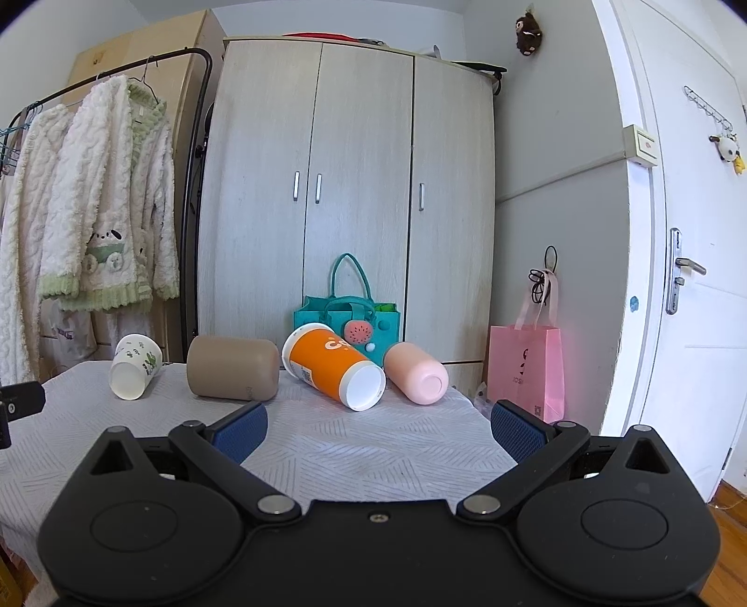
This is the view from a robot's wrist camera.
Is the brown cup located at 224,367 less or more of a hazard to an arm working on the left side of the view than to one on the right?
More.
Which side should I shove the brown cup located at 224,367 from, left or right, so it slides out of the frame across the more distant side edge?
Left.
Suppose the orange paper cup located at 317,357 and the white leaf-print cup located at 138,357 trade spots. Would the orange paper cup located at 317,357 then be the one farther right in the image?
No.
Suppose the orange paper cup located at 317,357 gets carried past the white leaf-print cup located at 138,357 to its far side. Would it go right or left across the image?
Left.
